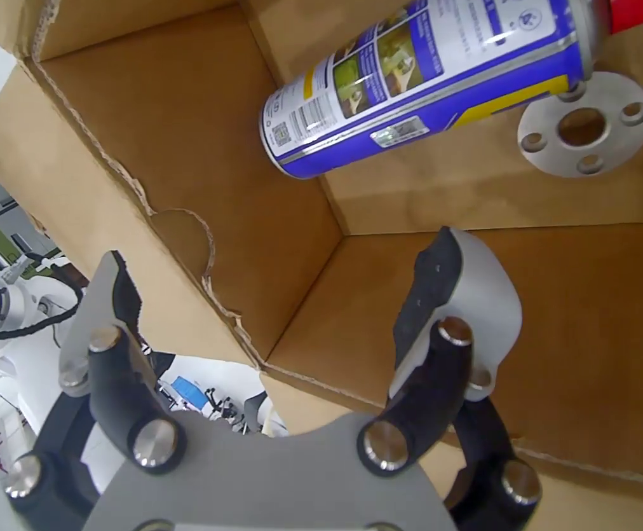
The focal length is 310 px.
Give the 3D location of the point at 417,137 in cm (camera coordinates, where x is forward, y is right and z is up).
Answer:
(15.8, 4.9, 6.6)

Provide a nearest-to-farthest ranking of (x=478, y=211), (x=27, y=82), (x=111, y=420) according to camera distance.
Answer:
(x=111, y=420) → (x=27, y=82) → (x=478, y=211)

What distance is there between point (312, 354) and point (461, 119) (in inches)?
6.62

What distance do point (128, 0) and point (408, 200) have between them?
217 mm

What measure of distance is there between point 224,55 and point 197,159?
0.079 metres

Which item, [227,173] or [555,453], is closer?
[555,453]

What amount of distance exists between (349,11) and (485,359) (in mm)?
198

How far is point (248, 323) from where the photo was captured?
0.679ft

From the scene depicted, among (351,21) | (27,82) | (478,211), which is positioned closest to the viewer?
(27,82)

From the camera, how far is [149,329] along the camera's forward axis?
24.4cm

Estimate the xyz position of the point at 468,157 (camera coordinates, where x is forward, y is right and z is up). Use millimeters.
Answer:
(207, 98, 72)

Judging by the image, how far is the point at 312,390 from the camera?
0.202 m

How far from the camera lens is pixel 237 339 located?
20.5cm

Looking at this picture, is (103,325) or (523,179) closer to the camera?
(103,325)

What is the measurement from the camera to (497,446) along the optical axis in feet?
0.261

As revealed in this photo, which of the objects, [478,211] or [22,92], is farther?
[478,211]

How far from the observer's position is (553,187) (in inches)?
7.82

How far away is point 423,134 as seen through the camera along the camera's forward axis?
0.155 meters

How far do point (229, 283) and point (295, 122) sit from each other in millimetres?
108

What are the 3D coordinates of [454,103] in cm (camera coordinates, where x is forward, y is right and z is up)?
(13.2, 5.8, 7.0)

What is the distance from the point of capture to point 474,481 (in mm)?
74

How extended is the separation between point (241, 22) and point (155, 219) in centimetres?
15.7

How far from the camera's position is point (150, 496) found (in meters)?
0.049
